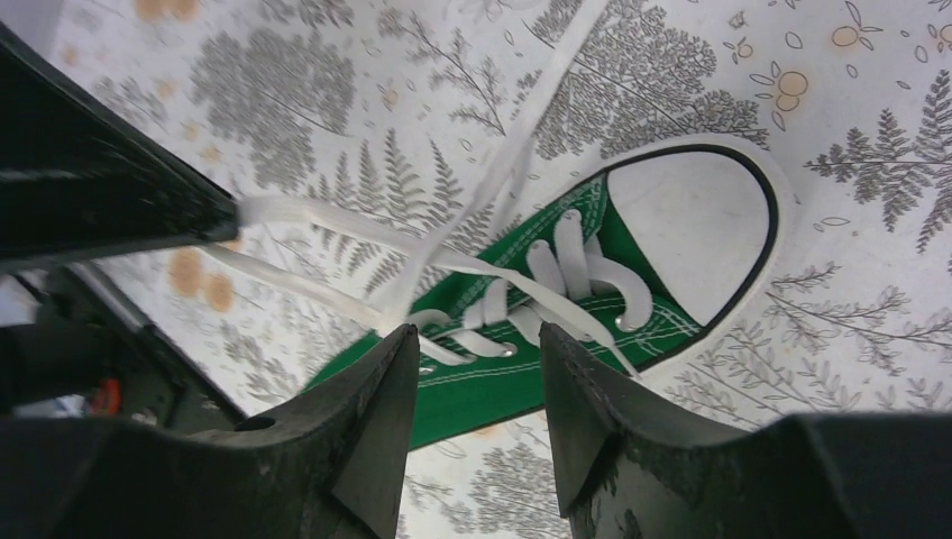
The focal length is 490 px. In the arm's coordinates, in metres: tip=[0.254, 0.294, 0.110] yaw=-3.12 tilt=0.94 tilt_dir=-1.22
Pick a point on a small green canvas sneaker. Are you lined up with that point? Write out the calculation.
Small green canvas sneaker: pixel (652, 244)
Going straight down, the gripper lands at: (530, 320)
Offset right in the picture ≈ 0.045 m
Offset up in the picture ≈ 0.029 m
Picture right, in the arm's axes = (cos(yaw), sin(yaw)) = (cos(-3.12), sin(-3.12)) = (-1.000, -0.022)
Picture up, in the arm's axes = (-sin(yaw), cos(yaw)) = (0.022, -1.000)
Move = offset right × picture right + offset up × picture up = 0.045 × (-1.000, -0.022) + 0.029 × (0.022, -1.000) = (-0.044, -0.030) m
New position = tip + move = (0.254, 0.294) + (-0.044, -0.030) = (0.210, 0.264) m
Distance to move = √((-0.044)² + (-0.030)²) = 0.053 m
Lined up (within 0.02 m)? 0.053 ≥ 0.02, so no
